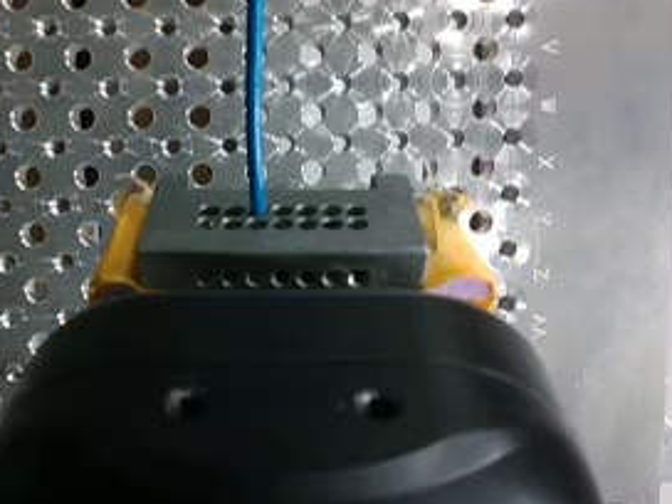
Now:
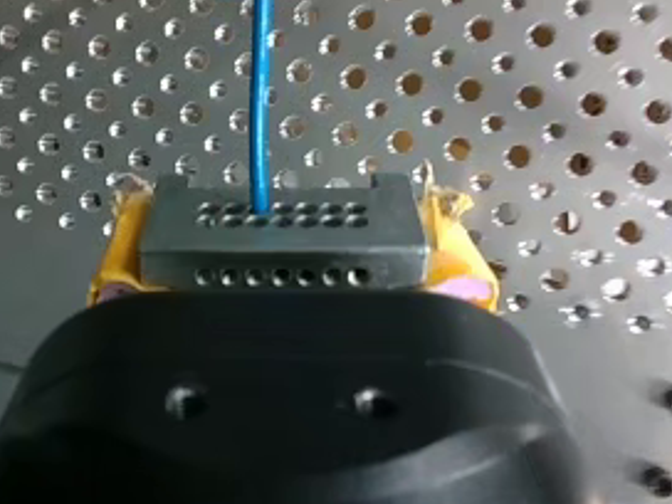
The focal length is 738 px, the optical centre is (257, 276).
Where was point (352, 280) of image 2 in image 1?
moved
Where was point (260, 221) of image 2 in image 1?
moved
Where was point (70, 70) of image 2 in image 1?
out of view
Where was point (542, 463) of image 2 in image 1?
on the gripper
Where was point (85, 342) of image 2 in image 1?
on the gripper
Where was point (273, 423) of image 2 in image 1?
on the gripper
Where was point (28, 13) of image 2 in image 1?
out of view
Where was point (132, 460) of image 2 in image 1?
on the gripper
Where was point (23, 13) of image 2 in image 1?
out of view
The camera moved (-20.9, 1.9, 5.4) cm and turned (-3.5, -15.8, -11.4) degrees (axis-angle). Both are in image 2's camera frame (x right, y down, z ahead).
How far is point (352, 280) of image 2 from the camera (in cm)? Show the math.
Same point in image 1: it moved, so can't triangulate
Depth ≈ 12.1 cm
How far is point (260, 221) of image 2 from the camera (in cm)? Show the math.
Same point in image 1: it moved, so can't triangulate
Depth ≈ 12.6 cm
